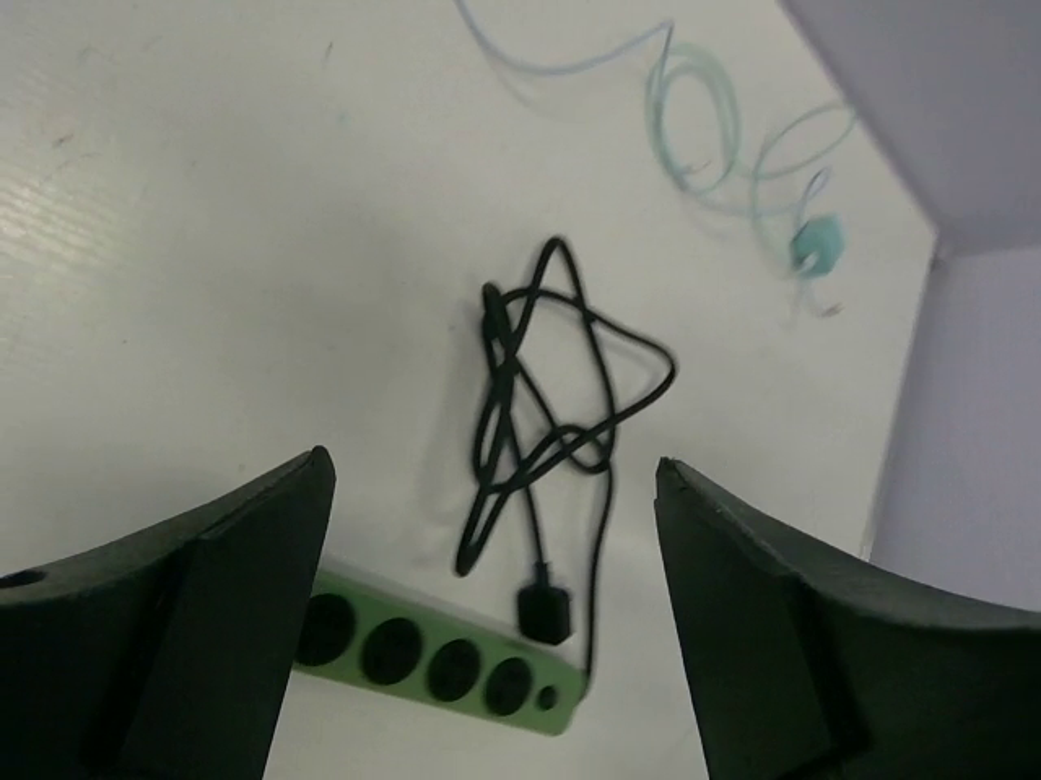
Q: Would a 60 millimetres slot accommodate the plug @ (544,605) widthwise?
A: yes
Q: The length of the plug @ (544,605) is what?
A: about 50 millimetres
